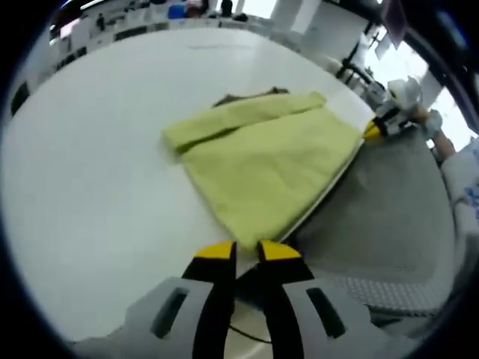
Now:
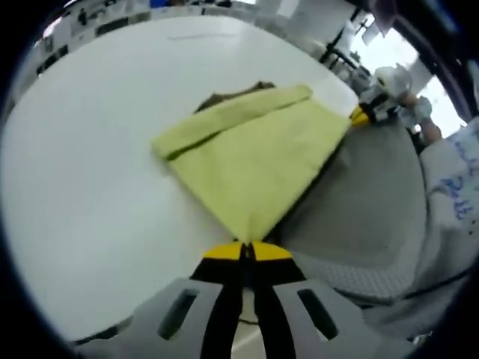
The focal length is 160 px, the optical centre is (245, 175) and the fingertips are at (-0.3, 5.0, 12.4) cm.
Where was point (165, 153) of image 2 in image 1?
[176, 143]
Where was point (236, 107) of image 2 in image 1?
[249, 107]
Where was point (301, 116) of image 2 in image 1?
[315, 122]
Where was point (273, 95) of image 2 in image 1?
[287, 99]
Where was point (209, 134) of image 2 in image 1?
[221, 129]
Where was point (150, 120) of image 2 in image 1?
[161, 115]
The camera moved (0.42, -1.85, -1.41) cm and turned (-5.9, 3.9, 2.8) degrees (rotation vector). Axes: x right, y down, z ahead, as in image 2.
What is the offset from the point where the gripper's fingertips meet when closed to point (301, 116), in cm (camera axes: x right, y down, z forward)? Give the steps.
In image 1: (315, 122)
Lens distortion: too large to triangulate
Depth ≈ 28.0 cm
Right of the camera ≈ 10.7 cm
Down from the camera ≈ -11.5 cm
Offset = (right, down, depth) - fingertips = (10.7, -11.5, 28.0) - (-0.3, 5.0, 12.4) = (11.0, -16.5, 15.6) cm
Between the fingers? no
